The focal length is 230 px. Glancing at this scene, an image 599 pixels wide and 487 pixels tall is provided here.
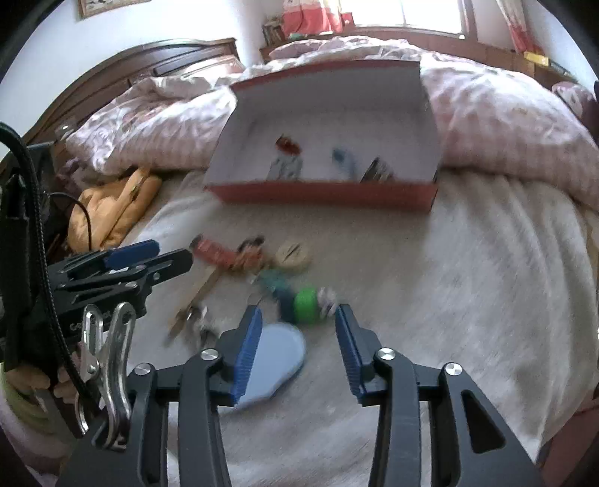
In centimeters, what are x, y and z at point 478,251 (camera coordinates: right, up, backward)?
(16.7, 0.0, -16.7)

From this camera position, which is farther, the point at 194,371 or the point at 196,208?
the point at 196,208

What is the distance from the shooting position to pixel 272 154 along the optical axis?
12.23 inches

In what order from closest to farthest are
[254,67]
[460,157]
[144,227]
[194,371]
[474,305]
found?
1. [194,371]
2. [474,305]
3. [460,157]
4. [144,227]
5. [254,67]

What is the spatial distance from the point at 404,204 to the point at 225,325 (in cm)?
20.6

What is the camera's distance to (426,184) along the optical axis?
0.578 feet

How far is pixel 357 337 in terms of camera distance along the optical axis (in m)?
0.088

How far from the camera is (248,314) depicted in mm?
109

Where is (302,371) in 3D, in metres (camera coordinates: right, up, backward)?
(0.002, -0.084, -0.147)

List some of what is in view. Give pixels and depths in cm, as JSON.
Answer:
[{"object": "open red box", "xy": [322, 195], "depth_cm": 23.7}, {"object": "pale blue oval lid", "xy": [277, 360], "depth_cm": 14.4}, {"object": "green wheel toy", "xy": [309, 305], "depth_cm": 16.3}, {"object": "white blanket", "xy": [468, 285], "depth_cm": 15.3}, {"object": "wooden stick", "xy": [202, 290], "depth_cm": 20.9}, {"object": "red tube", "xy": [213, 253], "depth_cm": 23.2}]

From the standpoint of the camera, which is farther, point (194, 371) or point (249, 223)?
point (249, 223)

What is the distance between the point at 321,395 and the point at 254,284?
0.115 m

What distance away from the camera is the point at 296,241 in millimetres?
212

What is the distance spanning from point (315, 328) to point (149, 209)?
436 mm

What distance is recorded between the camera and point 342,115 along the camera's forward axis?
0.957 feet

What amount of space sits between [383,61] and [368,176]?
0.511ft

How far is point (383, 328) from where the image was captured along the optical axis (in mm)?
153

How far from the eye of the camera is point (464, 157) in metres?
0.221
